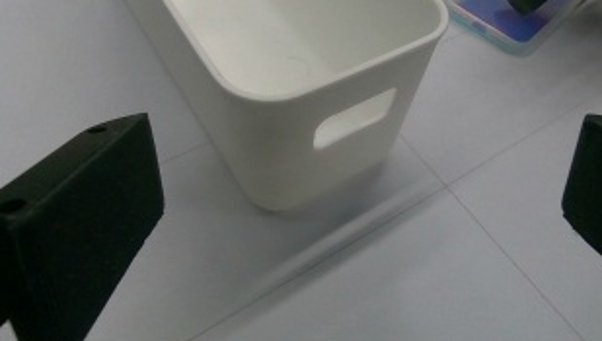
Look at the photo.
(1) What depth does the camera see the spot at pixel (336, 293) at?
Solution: ~7.8 inches
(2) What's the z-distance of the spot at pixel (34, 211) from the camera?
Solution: ~2.4 inches
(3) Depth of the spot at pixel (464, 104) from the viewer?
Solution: ~10.3 inches
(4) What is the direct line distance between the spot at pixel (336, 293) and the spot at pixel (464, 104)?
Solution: ~5.8 inches
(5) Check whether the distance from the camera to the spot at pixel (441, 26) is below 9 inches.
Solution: yes
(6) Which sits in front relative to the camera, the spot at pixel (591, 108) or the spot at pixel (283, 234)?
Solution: the spot at pixel (283, 234)
